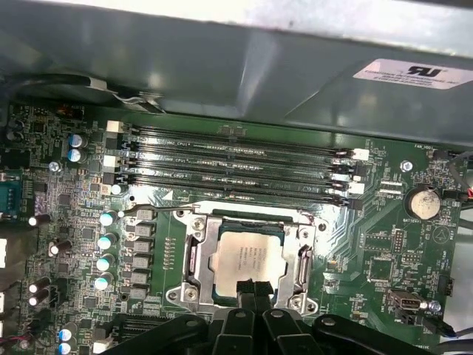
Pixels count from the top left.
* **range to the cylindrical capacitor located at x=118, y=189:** 182 millimeters.
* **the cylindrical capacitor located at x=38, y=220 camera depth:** 180 millimeters.
